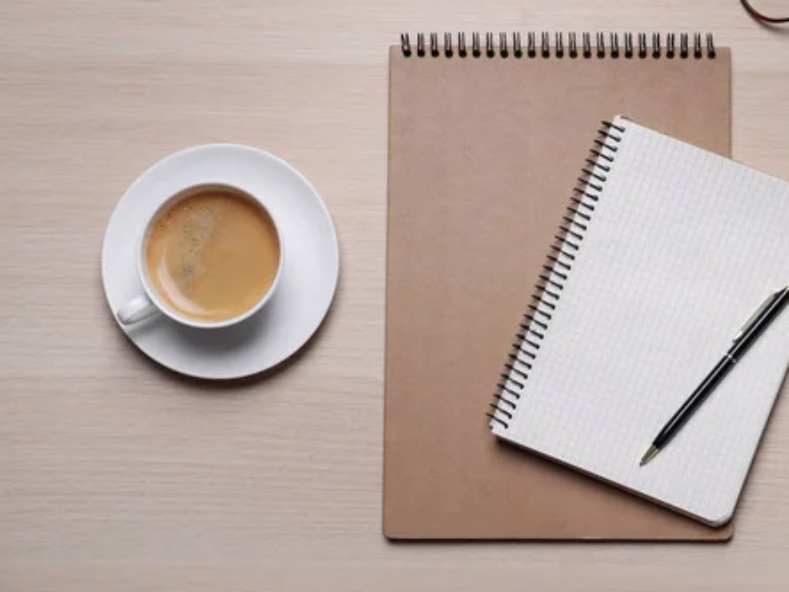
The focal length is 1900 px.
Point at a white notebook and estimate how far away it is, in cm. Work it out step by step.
Pixel: (661, 317)
Edge pixels: (605, 480), (722, 160)
Size in pixels = √((722 − 605)² + (480 − 160)²) = 341 px
True size ≈ 20.5 cm
Distance from the camera = focal length × true size ÷ size in pixels = 1900 × 20.5 ÷ 341 = 114.2 cm
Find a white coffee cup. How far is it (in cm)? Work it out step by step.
Pixel: (159, 303)
Edge pixels: (123, 324), (263, 205)
Size in pixels = √((263 − 123)² + (324 − 205)²) = 184 px
True size ≈ 10.7 cm
Distance from the camera = focal length × true size ÷ size in pixels = 1900 × 10.7 ÷ 184 = 110.5 cm
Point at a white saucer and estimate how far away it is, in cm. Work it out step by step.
Pixel: (292, 287)
Edge pixels: (192, 148), (265, 370)
Size in pixels = √((265 − 192)² + (370 − 148)²) = 234 px
True size ≈ 14.0 cm
Distance from the camera = focal length × true size ÷ size in pixels = 1900 × 14.0 ÷ 234 = 113.7 cm
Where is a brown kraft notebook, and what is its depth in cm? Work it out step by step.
Pixel: (493, 262)
Edge pixels: (461, 536), (542, 34)
Size in pixels = √((542 − 461)² + (536 − 34)²) = 508 px
True size ≈ 30.7 cm
Distance from the camera = focal length × true size ÷ size in pixels = 1900 × 30.7 ÷ 508 = 114.8 cm
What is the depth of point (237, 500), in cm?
113.4
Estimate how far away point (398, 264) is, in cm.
114.3
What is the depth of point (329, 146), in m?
1.15
